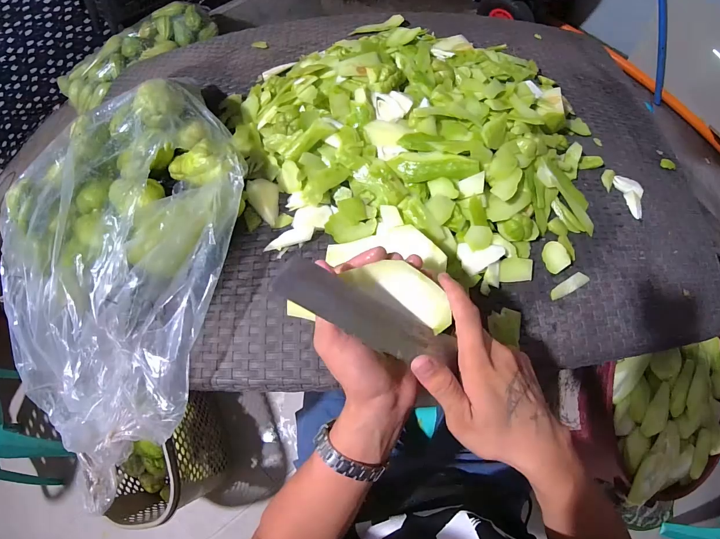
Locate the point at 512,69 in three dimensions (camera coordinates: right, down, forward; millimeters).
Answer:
(247, -335, 486)

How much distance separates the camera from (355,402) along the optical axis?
0.267 metres

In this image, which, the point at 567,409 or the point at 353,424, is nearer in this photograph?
the point at 353,424

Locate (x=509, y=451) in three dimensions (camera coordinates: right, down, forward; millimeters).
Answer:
(118, 142, 239)

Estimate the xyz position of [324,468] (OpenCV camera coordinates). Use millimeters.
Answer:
(-33, 174, 279)

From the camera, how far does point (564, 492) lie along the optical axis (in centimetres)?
22.7

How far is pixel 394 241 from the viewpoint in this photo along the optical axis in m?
0.378

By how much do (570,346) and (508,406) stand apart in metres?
0.171

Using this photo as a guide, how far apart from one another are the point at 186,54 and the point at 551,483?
934mm

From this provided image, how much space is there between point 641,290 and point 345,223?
403 millimetres

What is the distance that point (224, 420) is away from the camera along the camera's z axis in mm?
992

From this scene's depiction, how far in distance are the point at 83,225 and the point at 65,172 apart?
88 millimetres

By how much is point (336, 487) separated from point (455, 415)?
4.96 inches

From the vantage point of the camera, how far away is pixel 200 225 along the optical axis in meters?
0.368

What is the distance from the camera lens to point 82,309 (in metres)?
0.294

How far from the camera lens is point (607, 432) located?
46.5cm

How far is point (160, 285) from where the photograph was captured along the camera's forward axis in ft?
1.157

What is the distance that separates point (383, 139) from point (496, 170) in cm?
14.6

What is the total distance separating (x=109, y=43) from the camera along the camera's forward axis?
0.812 metres
